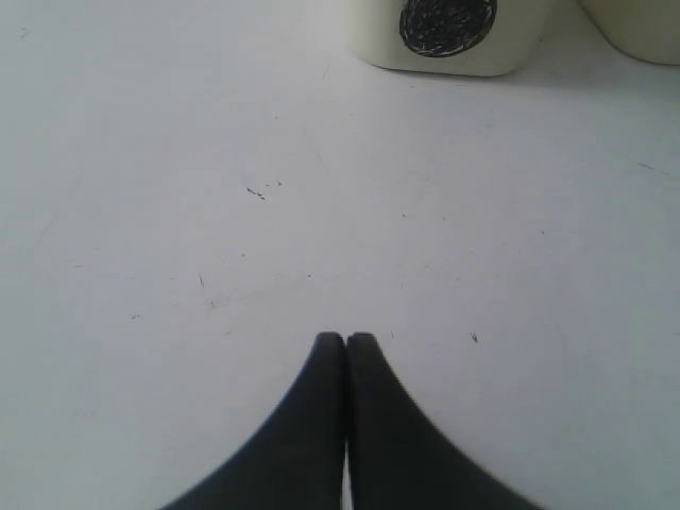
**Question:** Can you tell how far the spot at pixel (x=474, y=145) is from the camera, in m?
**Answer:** 0.218 m or so.

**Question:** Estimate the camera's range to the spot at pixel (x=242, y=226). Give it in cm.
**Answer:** Maybe 18.6 cm.

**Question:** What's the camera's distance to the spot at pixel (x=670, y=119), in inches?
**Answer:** Looks like 9.3 in.

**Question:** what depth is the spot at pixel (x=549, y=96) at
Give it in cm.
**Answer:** That's 24.0 cm.

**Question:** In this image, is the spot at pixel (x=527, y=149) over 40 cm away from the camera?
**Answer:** No

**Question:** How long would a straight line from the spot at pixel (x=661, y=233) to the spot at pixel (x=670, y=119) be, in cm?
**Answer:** They're about 7.1 cm apart.

